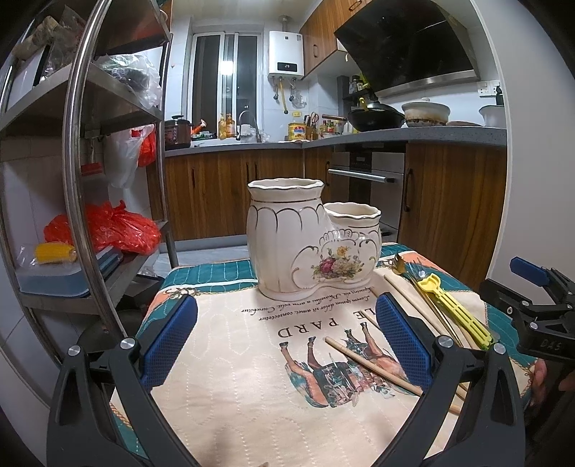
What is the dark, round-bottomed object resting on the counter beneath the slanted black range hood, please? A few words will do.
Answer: A wok
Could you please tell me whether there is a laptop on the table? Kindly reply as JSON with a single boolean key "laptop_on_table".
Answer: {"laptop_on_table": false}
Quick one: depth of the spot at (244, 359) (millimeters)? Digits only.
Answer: 167
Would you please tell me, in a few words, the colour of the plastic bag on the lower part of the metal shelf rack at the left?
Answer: Red
